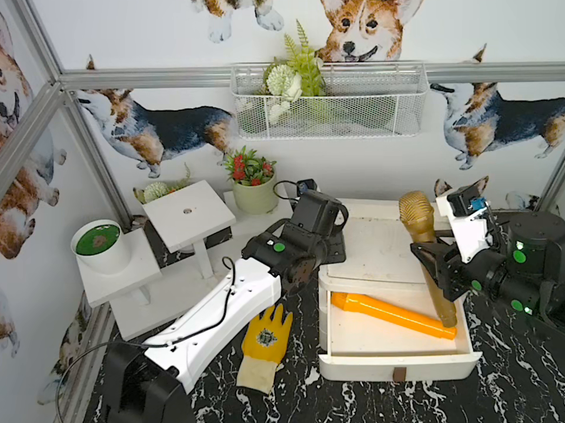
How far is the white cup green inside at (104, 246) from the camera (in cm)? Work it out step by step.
Edges: (85, 264), (122, 227)
Physical span ≈ 9.7 cm
Span in the image = √((122 - 85)² + (264 - 227)²) = 52 px
Focal length ≈ 440 px
Distance = focal length × physical span / span in the image = 440 × 9.7 / 52 = 82.1 cm
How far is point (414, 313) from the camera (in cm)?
82.3
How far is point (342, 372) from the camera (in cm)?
75.5
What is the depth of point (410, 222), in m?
0.625
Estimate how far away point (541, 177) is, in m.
1.198
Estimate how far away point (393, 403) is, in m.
0.901
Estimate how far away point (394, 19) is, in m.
0.884
